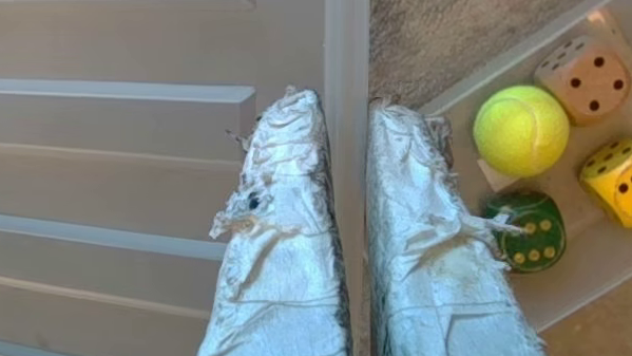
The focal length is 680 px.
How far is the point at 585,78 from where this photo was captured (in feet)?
1.544

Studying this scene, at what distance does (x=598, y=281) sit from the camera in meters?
0.485

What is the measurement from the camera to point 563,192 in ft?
1.761

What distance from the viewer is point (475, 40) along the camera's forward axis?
1.682 feet

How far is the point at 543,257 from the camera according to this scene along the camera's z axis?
0.494 m

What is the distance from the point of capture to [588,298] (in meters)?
0.478

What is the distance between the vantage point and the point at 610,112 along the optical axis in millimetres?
480
